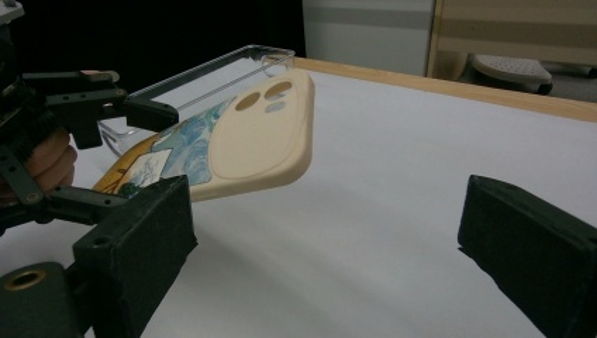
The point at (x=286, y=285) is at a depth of 228 millimetres.
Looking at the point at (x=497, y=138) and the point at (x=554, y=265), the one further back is the point at (x=497, y=138).
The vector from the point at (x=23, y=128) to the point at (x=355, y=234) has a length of 246 millimetres.
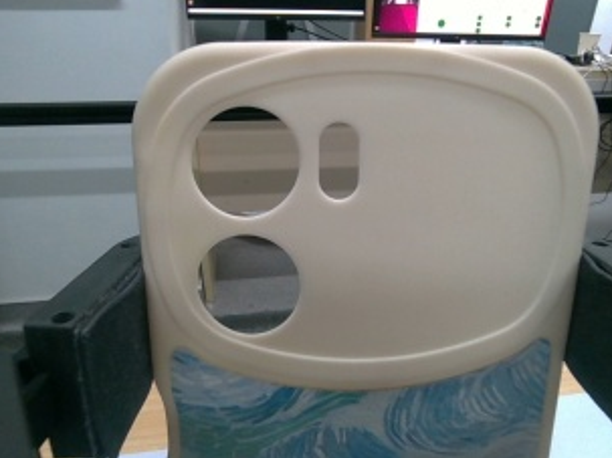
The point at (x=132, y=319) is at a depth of 78 millimetres.
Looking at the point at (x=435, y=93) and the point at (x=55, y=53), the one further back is the point at (x=55, y=53).
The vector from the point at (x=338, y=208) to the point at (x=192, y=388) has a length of 44 millimetres.
